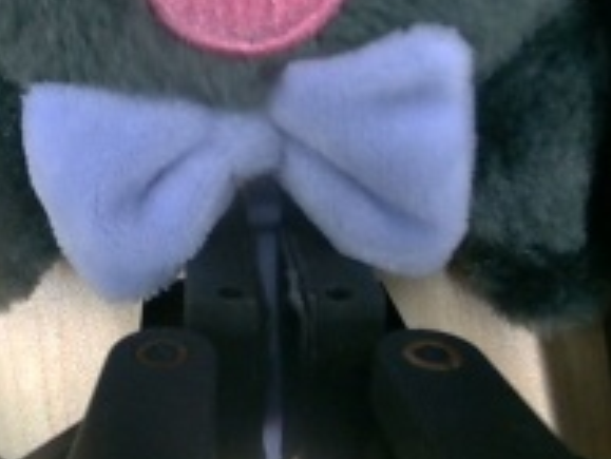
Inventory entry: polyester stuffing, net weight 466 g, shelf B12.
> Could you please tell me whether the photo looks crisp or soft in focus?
The photo looks soft and somewhat blurry, with little fine detail.
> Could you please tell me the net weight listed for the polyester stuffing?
The listed net weight of the polyester stuffing is 466 g.
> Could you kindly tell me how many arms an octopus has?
An octopus has eight arms.
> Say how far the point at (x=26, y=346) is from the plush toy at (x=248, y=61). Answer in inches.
2.8
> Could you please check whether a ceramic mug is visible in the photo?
No, there is no ceramic mug visible in the photo.
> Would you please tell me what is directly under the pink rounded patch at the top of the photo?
A pale blue-purple fabric bow is under the pink patch, with a bit of dark fur between them.
